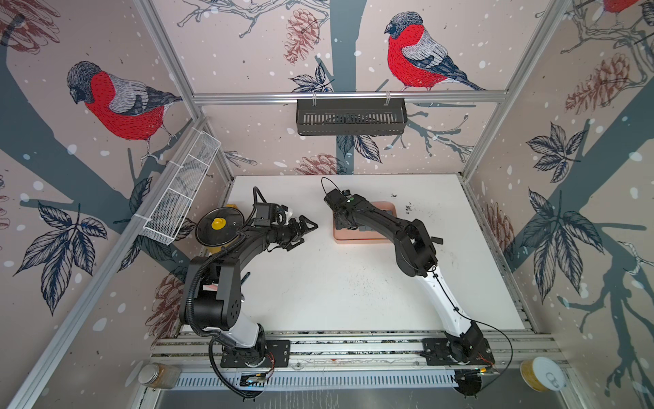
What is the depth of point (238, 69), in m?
0.90
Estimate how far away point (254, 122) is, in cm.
105.6
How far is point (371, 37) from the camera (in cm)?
82.7
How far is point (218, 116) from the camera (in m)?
1.01
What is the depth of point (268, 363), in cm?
72.7
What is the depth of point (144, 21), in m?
0.74
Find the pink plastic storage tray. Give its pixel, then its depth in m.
(351, 236), 1.002 m
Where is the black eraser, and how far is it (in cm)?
(436, 240), 100.2 cm
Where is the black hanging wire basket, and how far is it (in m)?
(324, 119), 1.076 m
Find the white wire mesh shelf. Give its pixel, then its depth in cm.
(166, 222), 80.2 cm
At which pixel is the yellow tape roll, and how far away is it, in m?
(540, 374), 0.670 m
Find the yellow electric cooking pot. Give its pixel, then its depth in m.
(217, 227), 0.885 m
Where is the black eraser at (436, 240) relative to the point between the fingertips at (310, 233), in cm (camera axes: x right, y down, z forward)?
49.9, 3.9, 9.7
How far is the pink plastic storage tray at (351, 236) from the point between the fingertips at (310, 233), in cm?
18.4
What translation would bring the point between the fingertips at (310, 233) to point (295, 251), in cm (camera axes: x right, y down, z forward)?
-5.2, 6.1, -1.3
